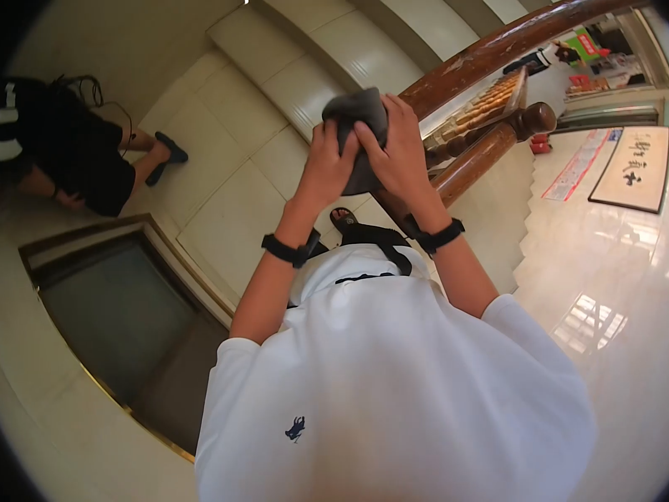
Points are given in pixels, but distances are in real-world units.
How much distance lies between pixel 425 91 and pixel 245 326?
522mm

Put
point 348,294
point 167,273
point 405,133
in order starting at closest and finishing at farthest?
point 405,133 < point 348,294 < point 167,273

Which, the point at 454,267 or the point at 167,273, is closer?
the point at 454,267

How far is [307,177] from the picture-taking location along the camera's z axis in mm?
358

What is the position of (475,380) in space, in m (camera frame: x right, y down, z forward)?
(0.137, 0.127, 0.200)

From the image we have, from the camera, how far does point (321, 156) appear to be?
1.131 ft

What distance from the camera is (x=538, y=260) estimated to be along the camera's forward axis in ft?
4.777

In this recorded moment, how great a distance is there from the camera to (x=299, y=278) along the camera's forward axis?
52.5cm

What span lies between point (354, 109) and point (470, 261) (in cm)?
26.8

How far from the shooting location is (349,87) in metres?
0.938

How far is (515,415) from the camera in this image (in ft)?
0.484

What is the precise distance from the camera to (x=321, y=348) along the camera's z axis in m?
0.306

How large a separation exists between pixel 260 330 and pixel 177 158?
130.8 centimetres

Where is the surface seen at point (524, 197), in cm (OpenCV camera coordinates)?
(171.5, -49.8, 182.8)

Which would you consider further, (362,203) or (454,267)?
(362,203)

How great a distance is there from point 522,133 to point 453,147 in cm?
44.3

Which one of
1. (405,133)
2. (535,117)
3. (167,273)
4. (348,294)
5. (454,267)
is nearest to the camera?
(405,133)

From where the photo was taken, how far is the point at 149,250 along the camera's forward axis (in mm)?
1223

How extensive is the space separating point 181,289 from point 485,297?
1407mm

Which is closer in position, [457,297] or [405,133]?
[405,133]

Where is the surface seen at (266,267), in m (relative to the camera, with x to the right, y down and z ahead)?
(-0.101, 0.024, 0.369)

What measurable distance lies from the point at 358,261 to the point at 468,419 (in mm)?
348

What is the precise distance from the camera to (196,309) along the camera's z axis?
1.251m
